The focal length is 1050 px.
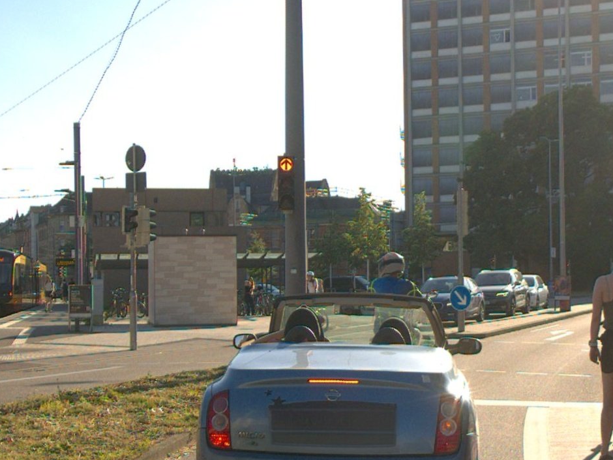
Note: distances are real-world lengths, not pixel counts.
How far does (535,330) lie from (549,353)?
7970 mm

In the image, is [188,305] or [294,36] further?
[188,305]

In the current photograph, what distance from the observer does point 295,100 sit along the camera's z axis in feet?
54.3

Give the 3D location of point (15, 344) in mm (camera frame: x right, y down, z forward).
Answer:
(-7172, 2701, 26020)

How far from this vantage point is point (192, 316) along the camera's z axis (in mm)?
34501

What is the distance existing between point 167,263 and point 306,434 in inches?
1145

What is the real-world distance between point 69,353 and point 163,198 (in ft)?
163

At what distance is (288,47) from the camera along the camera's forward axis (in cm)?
1659

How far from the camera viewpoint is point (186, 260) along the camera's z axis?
3456cm

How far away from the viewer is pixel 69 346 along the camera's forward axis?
25.6 m

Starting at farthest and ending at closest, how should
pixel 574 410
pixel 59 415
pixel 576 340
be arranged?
pixel 576 340
pixel 574 410
pixel 59 415

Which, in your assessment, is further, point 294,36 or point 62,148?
point 62,148

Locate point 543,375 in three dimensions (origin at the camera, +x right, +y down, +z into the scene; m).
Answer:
(3.72, 2.18, 16.39)

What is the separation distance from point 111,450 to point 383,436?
139 inches

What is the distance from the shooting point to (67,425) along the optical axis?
9.68 metres

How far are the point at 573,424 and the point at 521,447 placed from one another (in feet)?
6.22

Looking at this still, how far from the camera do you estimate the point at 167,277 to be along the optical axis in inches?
1355

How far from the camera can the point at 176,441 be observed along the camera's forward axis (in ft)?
30.0

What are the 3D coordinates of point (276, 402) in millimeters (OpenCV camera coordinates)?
(-167, 919, 5846)

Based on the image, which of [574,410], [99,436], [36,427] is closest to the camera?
[99,436]

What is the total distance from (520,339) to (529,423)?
13756mm

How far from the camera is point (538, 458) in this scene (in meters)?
9.15
